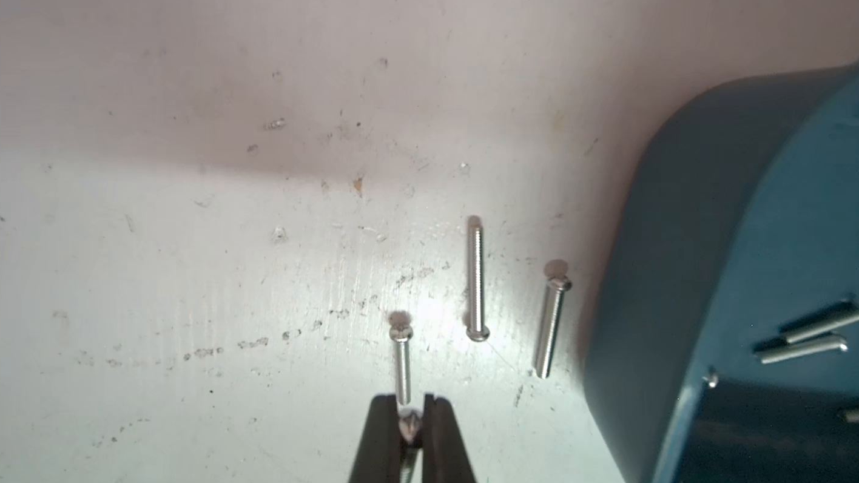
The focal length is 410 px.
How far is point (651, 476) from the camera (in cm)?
10.6
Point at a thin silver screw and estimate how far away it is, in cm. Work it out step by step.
Location: (556, 284)
Edges: (536, 372), (561, 276)
Size in pixels = sqrt((561 - 536)^2 + (372 - 276)^2) = 99 px
True size ≈ 4.1 cm
Depth = focal length * true size / size in pixels = 410 * 4.1 / 99 = 17.0 cm
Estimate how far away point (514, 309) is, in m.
0.167
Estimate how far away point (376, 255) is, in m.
0.158
